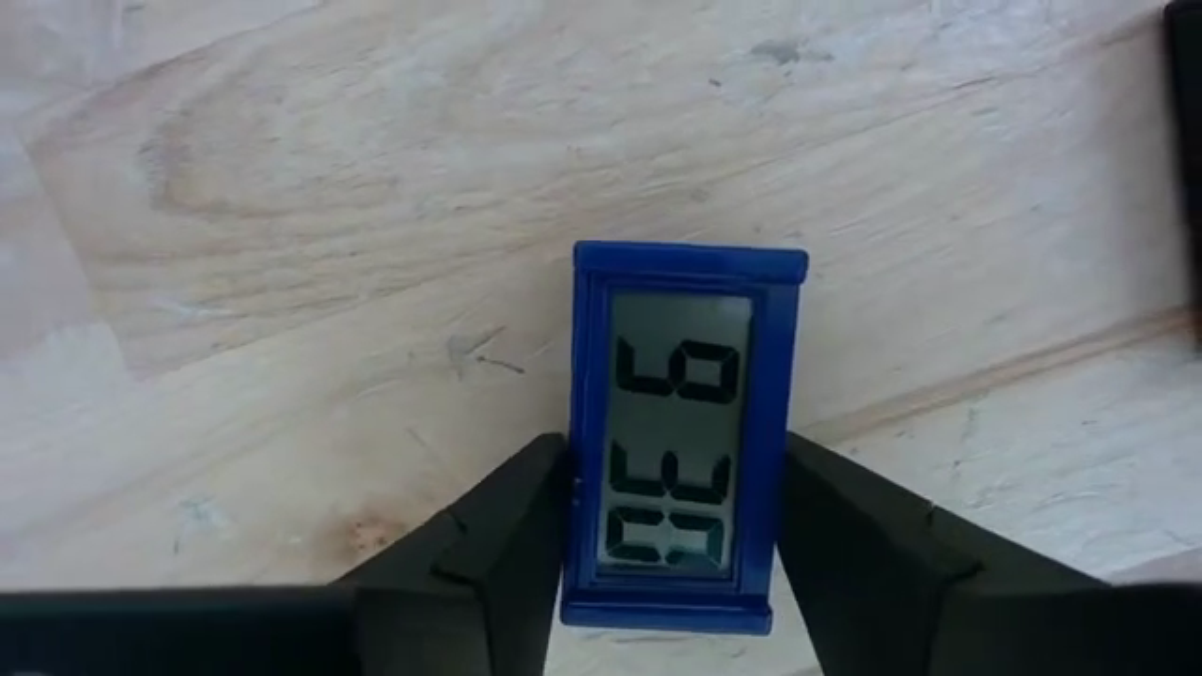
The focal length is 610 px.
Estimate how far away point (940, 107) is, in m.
0.099
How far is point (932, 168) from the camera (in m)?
0.100
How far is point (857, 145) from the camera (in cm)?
9.9
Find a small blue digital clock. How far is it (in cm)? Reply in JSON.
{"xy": [686, 307], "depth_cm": 9.2}
